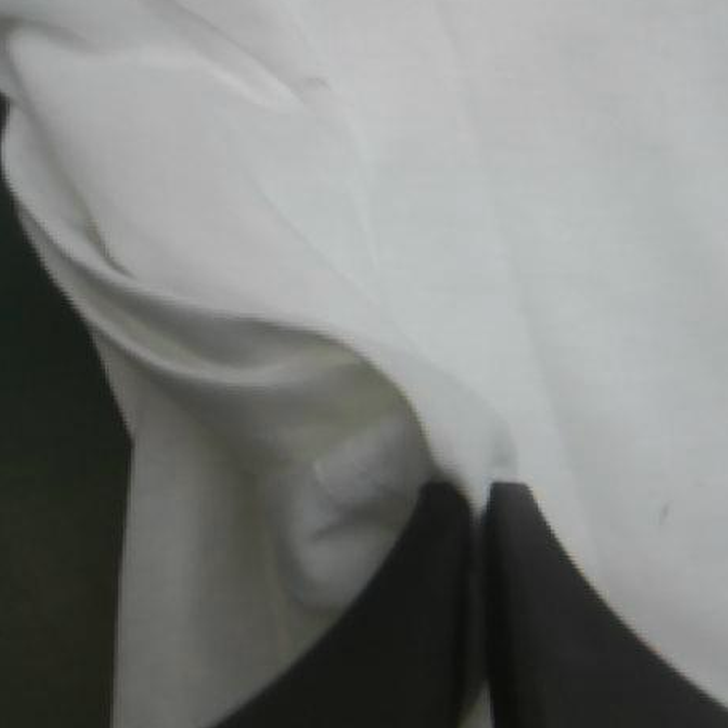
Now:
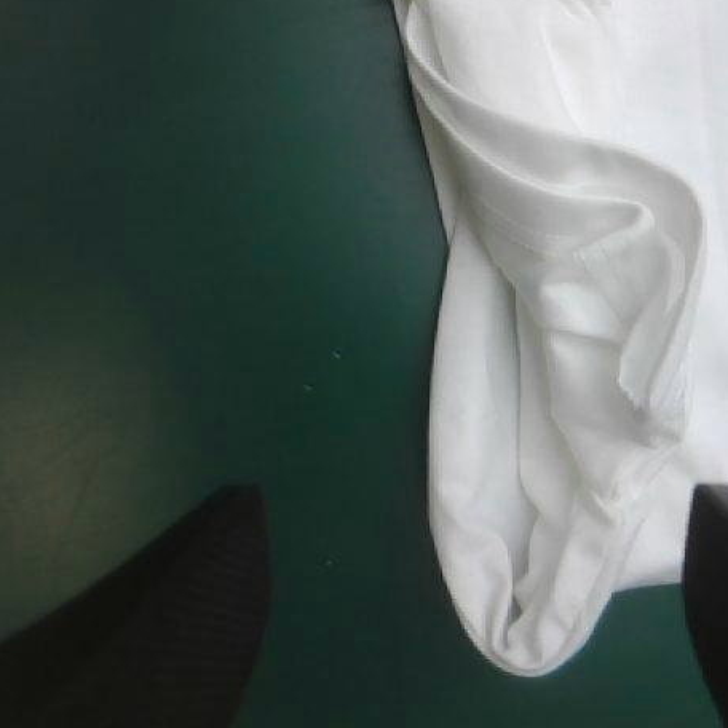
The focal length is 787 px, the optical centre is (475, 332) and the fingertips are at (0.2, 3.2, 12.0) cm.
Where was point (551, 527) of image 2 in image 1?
out of view
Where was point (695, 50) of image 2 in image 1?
[464, 131]
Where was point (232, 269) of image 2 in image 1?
out of view
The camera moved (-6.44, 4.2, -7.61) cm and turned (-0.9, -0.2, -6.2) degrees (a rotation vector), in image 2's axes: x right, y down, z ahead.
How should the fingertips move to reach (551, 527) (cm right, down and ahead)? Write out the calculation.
Match in image 1: out of view, so can't triangulate
Estimated depth ~ 24.0 cm
Right of the camera = (x - centre x) * depth / focal length = (551 - 475) * 24.0 / 787 = 2.3 cm
Down from the camera = (y - centre y) * depth / focal length = (527 - 332) * 24.0 / 787 = 5.9 cm
Offset = (right, down, depth) - fingertips = (2.3, 5.9, 24.0) - (0.2, 3.2, 12.0) = (2.1, 2.7, 12.0) cm
Between the fingers? no
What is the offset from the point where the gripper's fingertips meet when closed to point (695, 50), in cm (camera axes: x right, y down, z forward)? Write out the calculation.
Match in image 1: (464, 131)
Lens distortion: small
Corrected for the turn = (464, 131) rotated by (0.9, 0.2, 6.2) degrees = (489, 118)
Shift in x = 489 - 695 = -206 px
Pixels from centre = 489 - 475 = 14 px
Depth = (focal length * move right - pixels from centre * move ahead) / shift = (787 * (-6.44) - 14 * (-7.61)) / (-206) = (-5068.28 - (-106.54)) / (-206) = -4961.74 / (-206) = 24.1 cm
Right of the camera = (x - centre x) * depth / focal length = (695 - 475) * 24.1 / 787 = 6.7 cm
Down from the camera = (y - centre y) * depth / focal length = (50 - 332) * 24.1 / 787 = -8.6 cm
Offset = (right, down, depth) - fingertips = (6.7, -8.6, 24.1) - (0.2, 3.2, 12.0) = (6.5, -11.8, 12.1) cm
Between the fingers? no
